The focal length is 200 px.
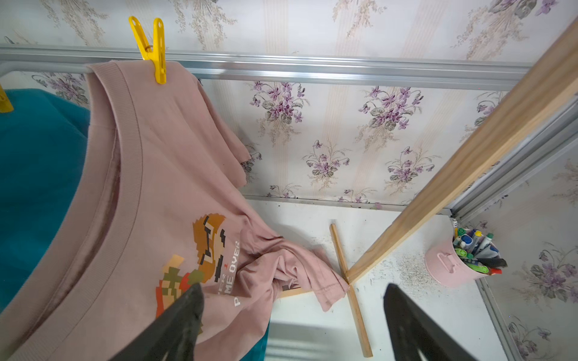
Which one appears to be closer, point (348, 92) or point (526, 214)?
point (348, 92)

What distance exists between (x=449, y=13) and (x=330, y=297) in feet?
1.726

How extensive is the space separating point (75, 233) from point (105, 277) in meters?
0.039

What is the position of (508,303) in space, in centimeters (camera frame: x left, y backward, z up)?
(-53.0, -49.3, -28.4)

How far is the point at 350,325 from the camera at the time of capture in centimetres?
44.9

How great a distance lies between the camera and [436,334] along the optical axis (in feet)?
0.214

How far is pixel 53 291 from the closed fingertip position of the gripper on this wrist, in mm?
152

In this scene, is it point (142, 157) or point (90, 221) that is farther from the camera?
point (142, 157)

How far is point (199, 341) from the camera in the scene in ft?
0.879

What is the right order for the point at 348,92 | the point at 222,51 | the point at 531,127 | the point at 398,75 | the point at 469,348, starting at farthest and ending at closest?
the point at 469,348 → the point at 348,92 → the point at 222,51 → the point at 398,75 → the point at 531,127

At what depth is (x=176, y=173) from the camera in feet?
0.770

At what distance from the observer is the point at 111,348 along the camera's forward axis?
0.160 m

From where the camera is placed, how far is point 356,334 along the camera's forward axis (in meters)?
0.441

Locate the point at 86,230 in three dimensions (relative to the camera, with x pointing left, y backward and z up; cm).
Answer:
(14.7, -14.5, -3.4)

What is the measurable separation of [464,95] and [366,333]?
484 mm

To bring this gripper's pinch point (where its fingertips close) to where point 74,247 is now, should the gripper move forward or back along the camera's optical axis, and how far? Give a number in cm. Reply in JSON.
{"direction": "forward", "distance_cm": 4.3}

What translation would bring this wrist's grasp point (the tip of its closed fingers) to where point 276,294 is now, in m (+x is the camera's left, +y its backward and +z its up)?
(0.034, -0.358, -0.191)

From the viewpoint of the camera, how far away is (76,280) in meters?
0.137

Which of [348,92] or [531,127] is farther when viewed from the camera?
[348,92]

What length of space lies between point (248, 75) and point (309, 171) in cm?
30.5

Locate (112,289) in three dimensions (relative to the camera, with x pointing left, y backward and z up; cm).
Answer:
(14.1, -16.0, -8.1)

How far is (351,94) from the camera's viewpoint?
404 millimetres

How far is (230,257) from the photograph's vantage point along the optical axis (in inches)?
15.21

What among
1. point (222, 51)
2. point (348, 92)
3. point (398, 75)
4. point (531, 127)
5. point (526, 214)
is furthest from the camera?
point (526, 214)

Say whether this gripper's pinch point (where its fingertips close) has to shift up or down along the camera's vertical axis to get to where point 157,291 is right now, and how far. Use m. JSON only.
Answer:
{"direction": "down", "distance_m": 0.057}

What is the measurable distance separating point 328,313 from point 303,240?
0.169 meters

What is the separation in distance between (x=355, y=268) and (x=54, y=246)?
423 mm
